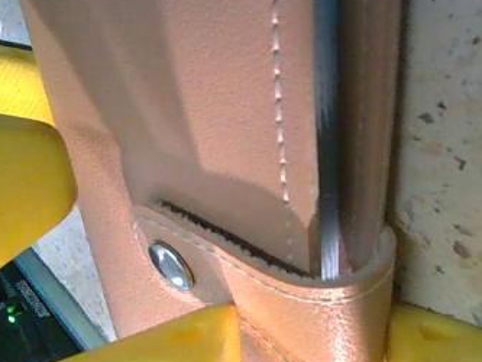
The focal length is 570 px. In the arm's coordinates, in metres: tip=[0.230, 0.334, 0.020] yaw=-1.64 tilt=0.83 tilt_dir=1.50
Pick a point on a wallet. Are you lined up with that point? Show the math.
Wallet: at (216, 48)
Where the gripper would land if lowered straight down: (308, 333)
Error right in the image ~ -0.007 m
Error up in the image ~ 0.050 m
Image right, in the arm's axes = (cos(yaw), sin(yaw)) = (cos(-1.64), sin(-1.64)) = (-0.069, -0.998)
Image up, in the arm's axes = (-sin(yaw), cos(yaw)) = (0.998, -0.069)
Move = error right * image right + error up * image up = -0.007 * (-0.069, -0.998) + 0.050 * (0.998, -0.069) = (0.050, 0.004) m
Target = tip + move = (0.230, 0.334) + (0.050, 0.004) = (0.280, 0.338) m
Length of the move = sqrt(0.050**2 + 0.004**2) = 0.050 m
Lined up (within 0.02 m)? 0.050 >= 0.02, so no
